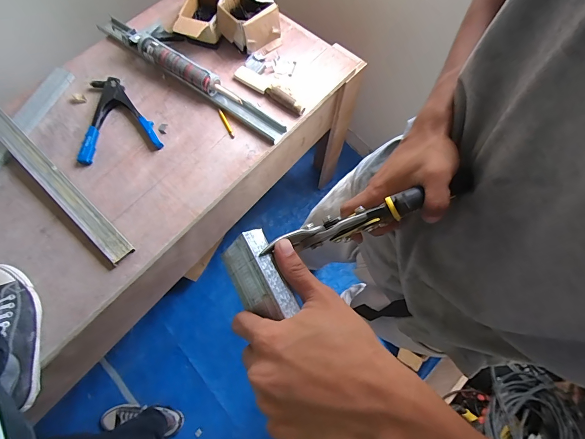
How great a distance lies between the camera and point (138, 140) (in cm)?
81.7

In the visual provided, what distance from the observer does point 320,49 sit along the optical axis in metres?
0.928

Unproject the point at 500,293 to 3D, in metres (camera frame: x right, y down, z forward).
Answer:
(0.198, 0.070, 0.308)

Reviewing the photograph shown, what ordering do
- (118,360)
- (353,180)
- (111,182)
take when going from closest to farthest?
(353,180), (111,182), (118,360)

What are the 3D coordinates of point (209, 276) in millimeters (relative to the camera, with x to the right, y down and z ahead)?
(-355, 243, 1386)

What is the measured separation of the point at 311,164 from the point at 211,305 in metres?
0.763

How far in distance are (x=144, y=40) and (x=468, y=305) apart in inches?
36.63

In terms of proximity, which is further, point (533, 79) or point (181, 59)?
point (181, 59)

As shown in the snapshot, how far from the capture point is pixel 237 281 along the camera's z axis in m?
0.274

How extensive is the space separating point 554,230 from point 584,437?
1.162 metres

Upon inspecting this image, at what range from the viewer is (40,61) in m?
1.141

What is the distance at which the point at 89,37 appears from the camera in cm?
112.8

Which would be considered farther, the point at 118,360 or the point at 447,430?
the point at 118,360

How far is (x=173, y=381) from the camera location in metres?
1.240

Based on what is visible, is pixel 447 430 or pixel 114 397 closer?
pixel 447 430

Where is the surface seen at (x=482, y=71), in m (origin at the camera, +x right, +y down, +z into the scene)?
(0.170, -0.133, 0.291)

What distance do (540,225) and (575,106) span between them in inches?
3.58

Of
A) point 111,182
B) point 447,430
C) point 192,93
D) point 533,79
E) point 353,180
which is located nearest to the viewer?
point 447,430

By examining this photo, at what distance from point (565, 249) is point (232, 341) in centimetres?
121.7

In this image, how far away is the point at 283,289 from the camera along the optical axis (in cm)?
24.7

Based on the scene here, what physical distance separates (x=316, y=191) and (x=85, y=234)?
3.341 ft

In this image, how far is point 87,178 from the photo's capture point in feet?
2.526

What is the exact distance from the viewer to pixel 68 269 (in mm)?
707
